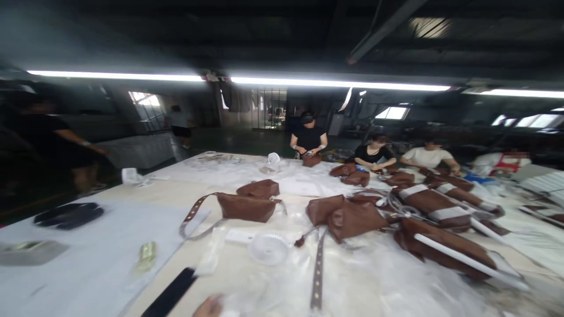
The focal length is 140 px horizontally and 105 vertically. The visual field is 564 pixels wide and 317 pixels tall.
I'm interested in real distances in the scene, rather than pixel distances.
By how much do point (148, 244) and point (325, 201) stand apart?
3.017 ft

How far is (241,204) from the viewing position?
2.563ft

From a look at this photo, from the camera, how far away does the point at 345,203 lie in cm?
92.2

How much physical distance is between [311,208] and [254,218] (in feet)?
1.146

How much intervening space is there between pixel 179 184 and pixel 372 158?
224.7cm

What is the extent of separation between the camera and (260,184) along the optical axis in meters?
1.075

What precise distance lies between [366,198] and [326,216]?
0.322 meters

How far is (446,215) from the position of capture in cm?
69.6

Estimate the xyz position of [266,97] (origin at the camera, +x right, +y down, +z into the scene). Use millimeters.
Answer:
(-1229, -4753, 7965)

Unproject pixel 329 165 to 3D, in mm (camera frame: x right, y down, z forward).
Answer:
(553, 104, 1848)

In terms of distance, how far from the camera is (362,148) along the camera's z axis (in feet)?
7.007

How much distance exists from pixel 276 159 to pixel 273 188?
0.608m

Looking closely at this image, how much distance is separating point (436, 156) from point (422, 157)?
0.150 metres

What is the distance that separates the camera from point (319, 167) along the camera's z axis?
167.3 cm

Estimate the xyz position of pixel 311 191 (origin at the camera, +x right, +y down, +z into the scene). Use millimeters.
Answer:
(199, 358, 1165)

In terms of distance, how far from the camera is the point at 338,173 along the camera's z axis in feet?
4.638

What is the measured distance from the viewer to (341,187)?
4.062 ft

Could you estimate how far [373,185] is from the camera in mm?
1303
